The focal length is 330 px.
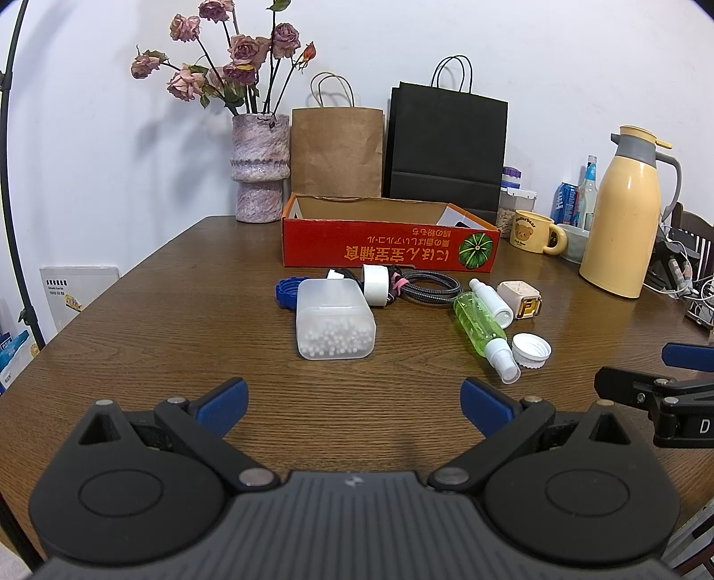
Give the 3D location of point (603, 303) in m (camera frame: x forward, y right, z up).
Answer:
(0.439, 0.412, -0.009)

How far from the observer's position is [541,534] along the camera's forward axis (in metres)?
0.038

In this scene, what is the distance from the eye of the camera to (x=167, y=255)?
499 mm

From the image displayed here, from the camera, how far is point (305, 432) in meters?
0.209

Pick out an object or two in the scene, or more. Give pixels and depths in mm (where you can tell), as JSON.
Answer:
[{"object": "brown wood-grain worktop", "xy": [156, 312], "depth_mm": 331}, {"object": "coiled braided cable", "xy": [431, 290]}]

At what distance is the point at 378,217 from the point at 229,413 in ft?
2.021

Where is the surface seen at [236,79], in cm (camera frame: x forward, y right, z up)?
(50.3, -22.5, 41.5)

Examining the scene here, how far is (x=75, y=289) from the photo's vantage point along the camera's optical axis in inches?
33.58

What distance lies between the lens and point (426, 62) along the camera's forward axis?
2.148ft

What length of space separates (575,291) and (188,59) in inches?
39.84

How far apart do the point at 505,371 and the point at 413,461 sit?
0.113 metres

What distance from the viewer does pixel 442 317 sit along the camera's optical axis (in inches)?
14.40

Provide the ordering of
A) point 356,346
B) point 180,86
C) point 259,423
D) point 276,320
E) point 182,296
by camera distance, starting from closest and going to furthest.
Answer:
point 259,423 → point 356,346 → point 276,320 → point 182,296 → point 180,86

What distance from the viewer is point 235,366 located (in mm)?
265

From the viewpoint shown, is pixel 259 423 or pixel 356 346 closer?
pixel 259 423

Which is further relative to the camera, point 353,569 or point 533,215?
point 533,215

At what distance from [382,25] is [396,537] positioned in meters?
0.903

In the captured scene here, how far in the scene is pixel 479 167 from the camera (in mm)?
667
